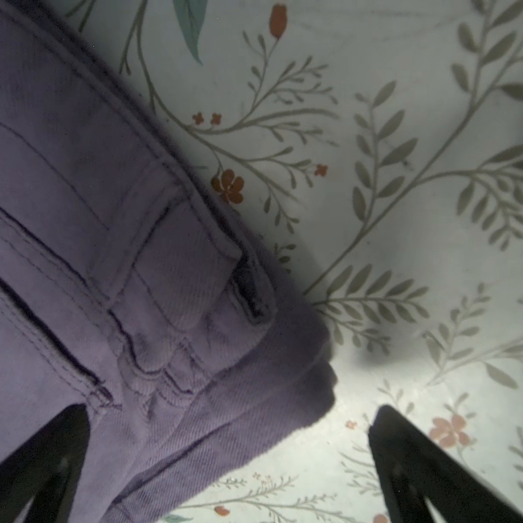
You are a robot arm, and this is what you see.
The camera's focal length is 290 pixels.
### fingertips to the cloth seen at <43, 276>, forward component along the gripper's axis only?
3.8 centimeters

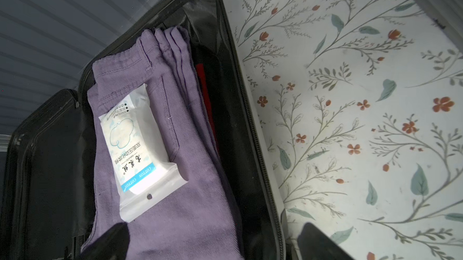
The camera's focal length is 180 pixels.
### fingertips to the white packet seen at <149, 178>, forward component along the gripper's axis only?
12.2 centimeters

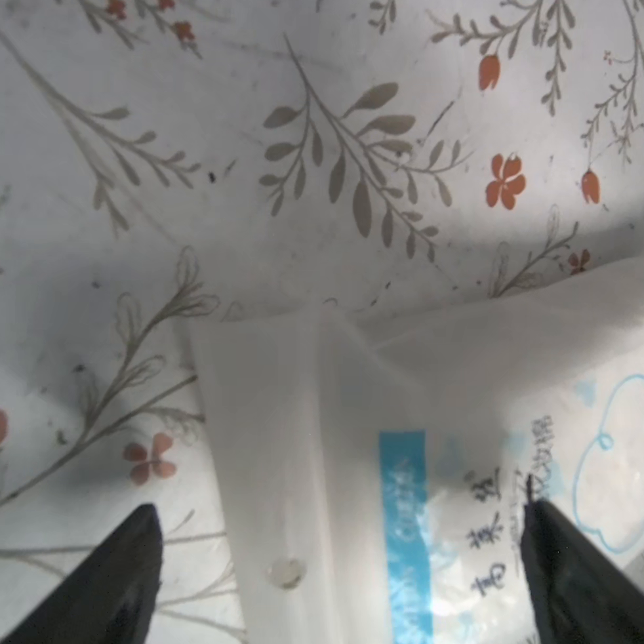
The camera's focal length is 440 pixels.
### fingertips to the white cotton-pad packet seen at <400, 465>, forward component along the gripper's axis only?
0.6 centimeters

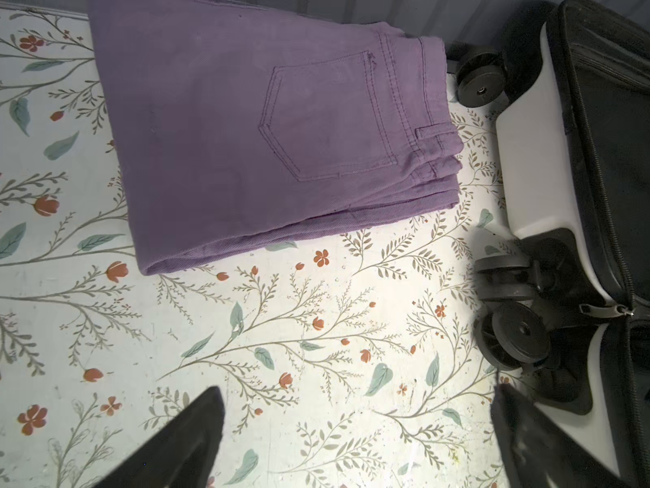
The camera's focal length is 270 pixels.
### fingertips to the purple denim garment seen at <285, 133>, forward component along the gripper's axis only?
23.4 centimeters

